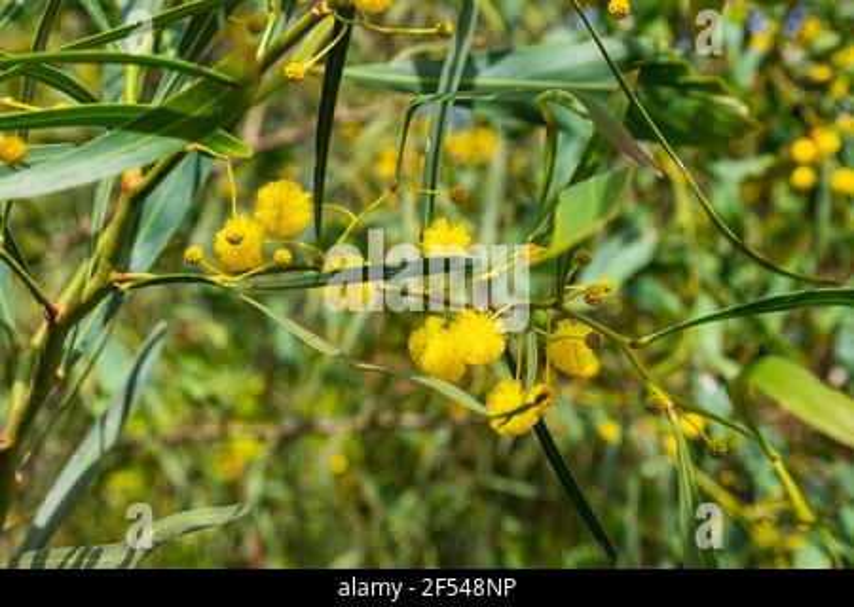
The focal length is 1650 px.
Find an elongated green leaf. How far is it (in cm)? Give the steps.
Pixel: (589, 76)
Edges: (350, 69), (744, 107)
Span in pixels = sqrt((744 - 350)^2 + (107 - 69)^2) = 396 px
Real span: about 9.8 cm
Distance from the camera = focal length * real span / span in pixels = 1650 * 9.8 / 396 = 40.8 cm
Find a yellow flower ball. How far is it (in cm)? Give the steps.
Pixel: (437, 351)
Edges: (422, 325), (454, 380)
Span in pixels = sqrt((454 - 422)^2 + (380 - 325)^2) = 64 px
Real span: about 1.2 cm
Distance from the camera = focal length * real span / span in pixels = 1650 * 1.2 / 64 = 30.9 cm
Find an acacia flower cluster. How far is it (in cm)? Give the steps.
Pixel: (255, 230)
Edges: (192, 264), (310, 194)
Span in pixels = sqrt((310 - 192)^2 + (264 - 194)^2) = 137 px
Real span: about 2.6 cm
Distance from the camera = focal length * real span / span in pixels = 1650 * 2.6 / 137 = 31.3 cm
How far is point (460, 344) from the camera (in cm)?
29.6
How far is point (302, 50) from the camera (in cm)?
31.2
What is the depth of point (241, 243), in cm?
30.0
